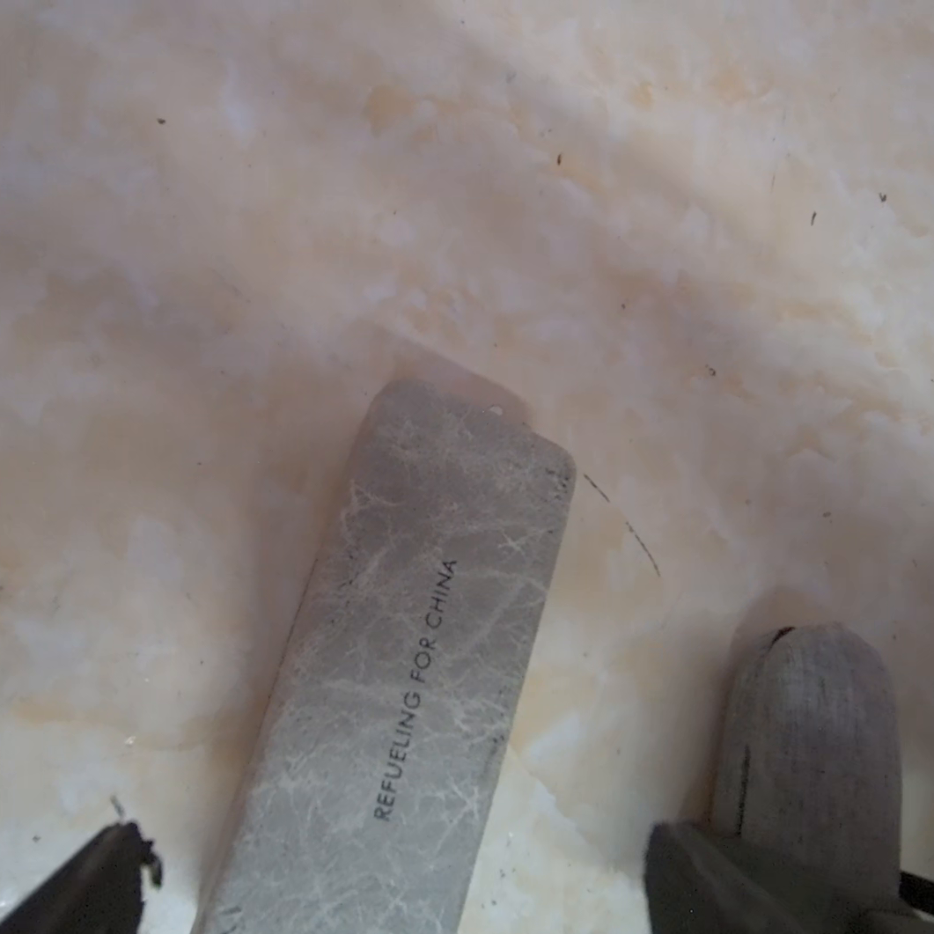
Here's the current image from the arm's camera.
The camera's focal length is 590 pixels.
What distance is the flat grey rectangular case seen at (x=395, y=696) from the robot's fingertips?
Approx. 62 mm

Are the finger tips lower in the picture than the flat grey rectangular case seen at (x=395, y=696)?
Yes

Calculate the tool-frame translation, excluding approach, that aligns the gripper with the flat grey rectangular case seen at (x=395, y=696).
3 mm to the right, 21 mm down

